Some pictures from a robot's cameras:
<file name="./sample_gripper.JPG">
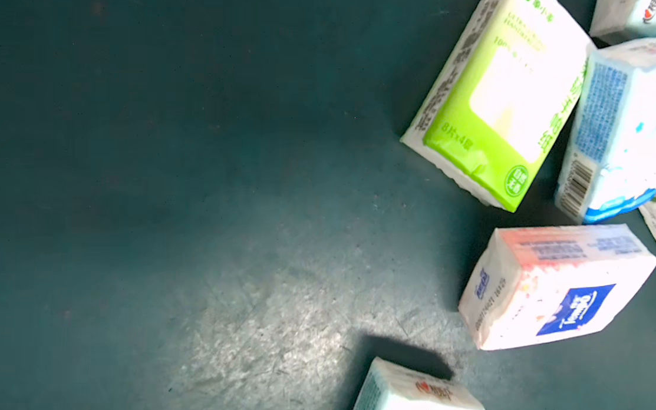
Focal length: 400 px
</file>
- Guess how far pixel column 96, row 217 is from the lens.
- Approx. 0.148 meters.
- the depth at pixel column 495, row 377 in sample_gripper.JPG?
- Approx. 0.192 meters.
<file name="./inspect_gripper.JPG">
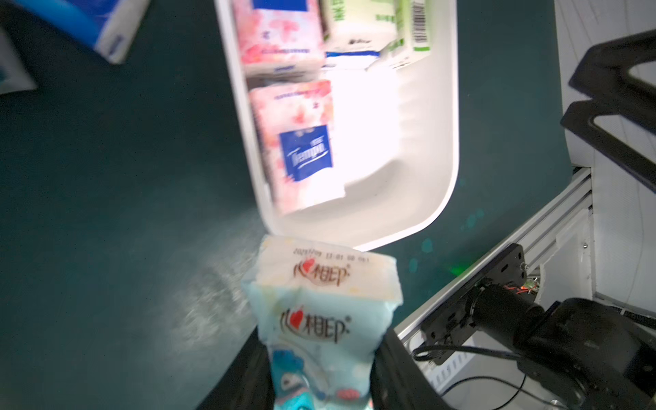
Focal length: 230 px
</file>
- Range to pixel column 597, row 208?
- Approx. 0.404 meters.
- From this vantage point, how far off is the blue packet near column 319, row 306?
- Approx. 0.068 meters.
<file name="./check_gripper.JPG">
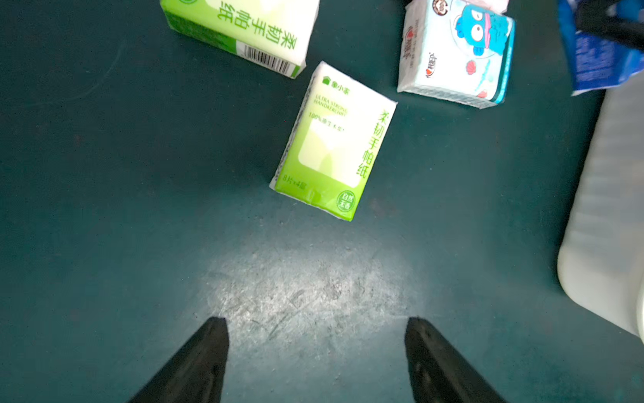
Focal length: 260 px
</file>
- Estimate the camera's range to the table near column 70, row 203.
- Approx. 0.142 meters.
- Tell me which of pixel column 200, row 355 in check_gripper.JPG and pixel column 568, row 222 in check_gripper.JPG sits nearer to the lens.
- Pixel column 200, row 355 in check_gripper.JPG.
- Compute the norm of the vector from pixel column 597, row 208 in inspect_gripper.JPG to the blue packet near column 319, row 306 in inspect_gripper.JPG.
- Approx. 0.589 meters.
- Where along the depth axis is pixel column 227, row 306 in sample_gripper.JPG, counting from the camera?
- Approx. 0.161 meters.
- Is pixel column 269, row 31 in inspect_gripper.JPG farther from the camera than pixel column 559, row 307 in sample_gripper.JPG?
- No.
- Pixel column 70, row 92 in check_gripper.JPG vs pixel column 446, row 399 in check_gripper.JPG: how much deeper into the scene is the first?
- Approx. 0.061 meters.
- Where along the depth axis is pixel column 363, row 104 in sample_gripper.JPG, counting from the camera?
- Approx. 0.157 meters.
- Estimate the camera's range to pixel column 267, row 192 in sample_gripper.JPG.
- Approx. 0.156 meters.
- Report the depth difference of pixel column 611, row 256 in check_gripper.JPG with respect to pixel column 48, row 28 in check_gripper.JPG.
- Approx. 0.073 meters.
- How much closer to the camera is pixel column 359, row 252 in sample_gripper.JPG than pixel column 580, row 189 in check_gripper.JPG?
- 0.063 meters.
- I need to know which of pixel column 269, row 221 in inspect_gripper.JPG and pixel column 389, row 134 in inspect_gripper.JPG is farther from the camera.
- Pixel column 389, row 134 in inspect_gripper.JPG.
